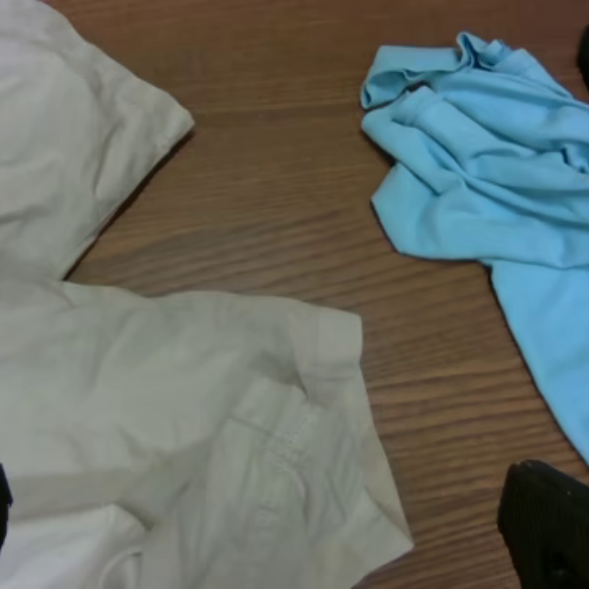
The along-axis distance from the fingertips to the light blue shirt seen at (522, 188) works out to 0.279 meters.
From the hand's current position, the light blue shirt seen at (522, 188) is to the right.
